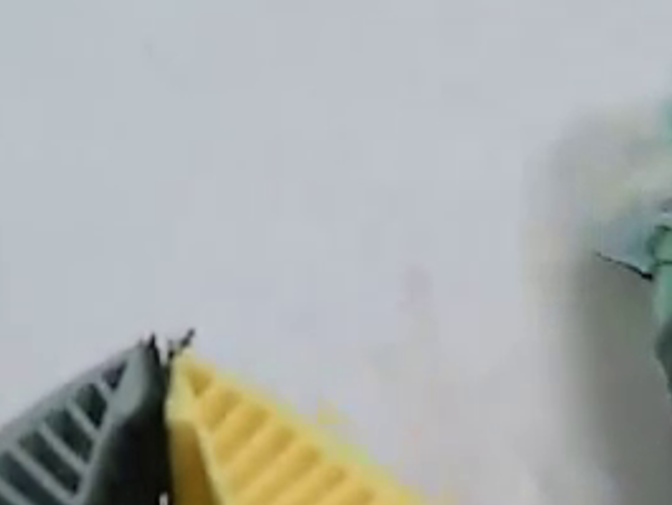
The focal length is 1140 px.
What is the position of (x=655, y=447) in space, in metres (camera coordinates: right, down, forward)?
(0.062, 0.038, 0.234)

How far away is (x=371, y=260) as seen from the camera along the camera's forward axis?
27.2cm

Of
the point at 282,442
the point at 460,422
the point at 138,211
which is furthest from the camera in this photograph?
the point at 138,211

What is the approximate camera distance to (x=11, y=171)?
0.306 meters

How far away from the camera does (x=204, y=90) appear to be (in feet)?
1.043

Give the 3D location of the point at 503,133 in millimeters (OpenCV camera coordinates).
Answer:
(42, -30, 293)

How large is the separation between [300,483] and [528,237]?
0.551ft

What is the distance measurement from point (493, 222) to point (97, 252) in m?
0.097

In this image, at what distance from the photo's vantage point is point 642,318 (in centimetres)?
25.3

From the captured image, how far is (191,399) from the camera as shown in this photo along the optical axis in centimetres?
12.4

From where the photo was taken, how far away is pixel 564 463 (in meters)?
0.234

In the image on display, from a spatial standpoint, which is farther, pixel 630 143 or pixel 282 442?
pixel 630 143

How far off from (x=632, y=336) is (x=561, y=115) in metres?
0.069

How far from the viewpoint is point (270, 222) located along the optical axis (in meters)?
0.284

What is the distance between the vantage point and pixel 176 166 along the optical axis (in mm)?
300

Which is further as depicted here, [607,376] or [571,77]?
[571,77]

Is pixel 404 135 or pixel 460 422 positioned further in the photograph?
pixel 404 135

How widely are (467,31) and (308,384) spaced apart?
0.120m

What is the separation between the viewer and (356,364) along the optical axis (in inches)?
10.01

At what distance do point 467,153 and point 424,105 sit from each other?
21 millimetres

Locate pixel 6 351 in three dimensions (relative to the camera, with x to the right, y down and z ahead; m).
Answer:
(-0.078, 0.023, 0.267)

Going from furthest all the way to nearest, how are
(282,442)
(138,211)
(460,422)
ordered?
(138,211) > (460,422) > (282,442)

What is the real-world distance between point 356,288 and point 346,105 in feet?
0.202
